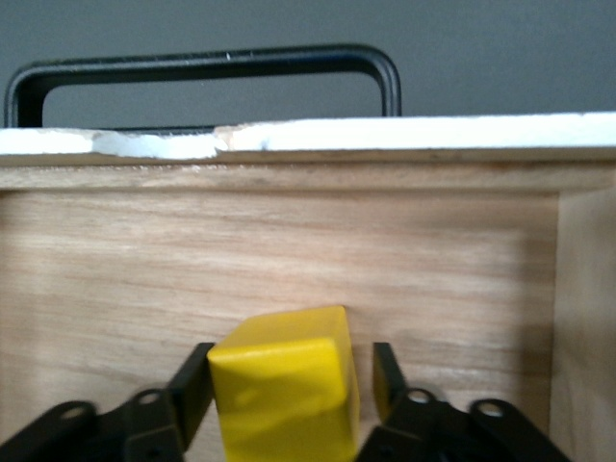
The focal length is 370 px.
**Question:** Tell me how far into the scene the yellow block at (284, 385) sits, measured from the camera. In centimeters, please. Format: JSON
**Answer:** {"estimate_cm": 13.4}

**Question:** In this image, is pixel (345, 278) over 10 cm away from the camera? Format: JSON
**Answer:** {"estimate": true}

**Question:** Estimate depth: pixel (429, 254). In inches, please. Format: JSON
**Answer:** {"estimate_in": 7.1}

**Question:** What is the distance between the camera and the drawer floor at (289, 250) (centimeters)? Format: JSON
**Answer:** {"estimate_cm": 18.9}

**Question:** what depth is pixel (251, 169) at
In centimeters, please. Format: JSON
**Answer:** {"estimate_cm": 14.6}

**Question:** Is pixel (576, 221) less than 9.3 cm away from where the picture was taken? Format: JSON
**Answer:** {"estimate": false}

